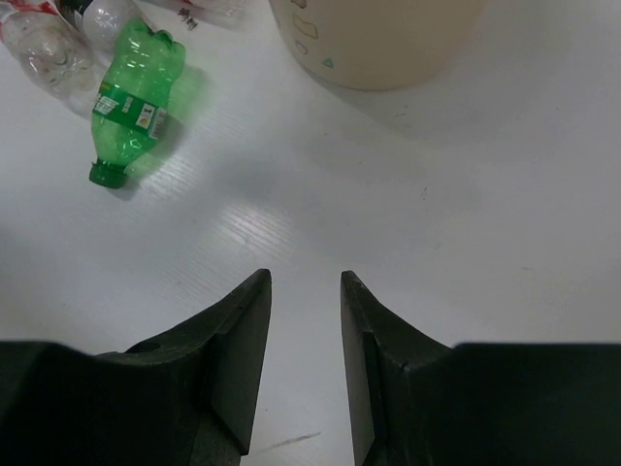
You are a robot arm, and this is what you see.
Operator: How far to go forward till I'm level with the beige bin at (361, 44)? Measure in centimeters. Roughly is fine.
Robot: 26 cm.
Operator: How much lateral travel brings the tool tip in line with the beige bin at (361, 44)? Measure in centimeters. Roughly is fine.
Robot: Right 4 cm.
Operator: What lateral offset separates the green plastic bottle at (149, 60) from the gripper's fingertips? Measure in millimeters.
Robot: Left 154 mm.
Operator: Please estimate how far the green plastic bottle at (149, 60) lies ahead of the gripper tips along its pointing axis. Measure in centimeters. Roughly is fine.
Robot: 27 cm.
